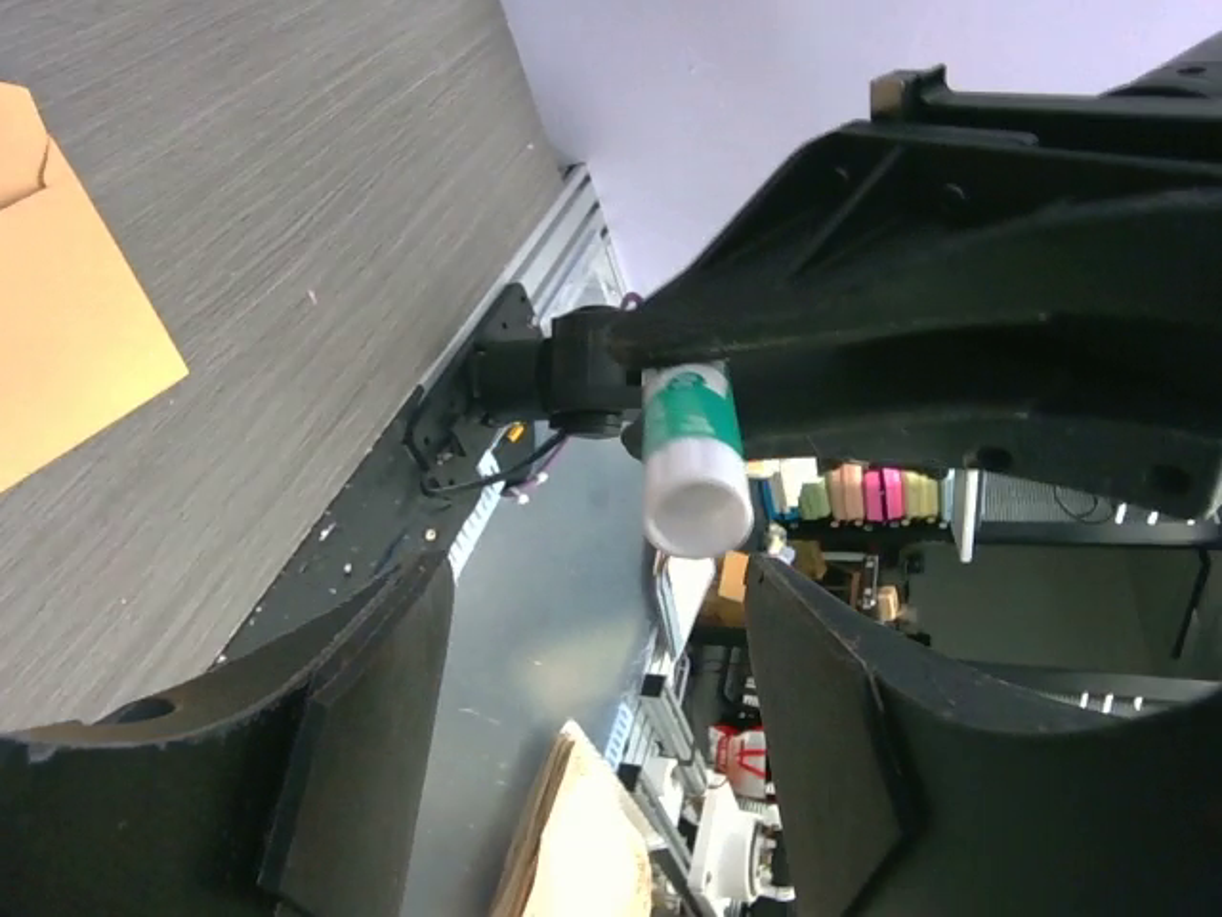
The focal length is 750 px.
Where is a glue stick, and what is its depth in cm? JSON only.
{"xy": [697, 497], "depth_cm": 12.9}
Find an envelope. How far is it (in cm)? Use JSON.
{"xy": [86, 348], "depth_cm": 31.4}
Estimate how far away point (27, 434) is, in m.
0.293
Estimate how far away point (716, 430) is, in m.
0.138
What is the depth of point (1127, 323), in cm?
14.8
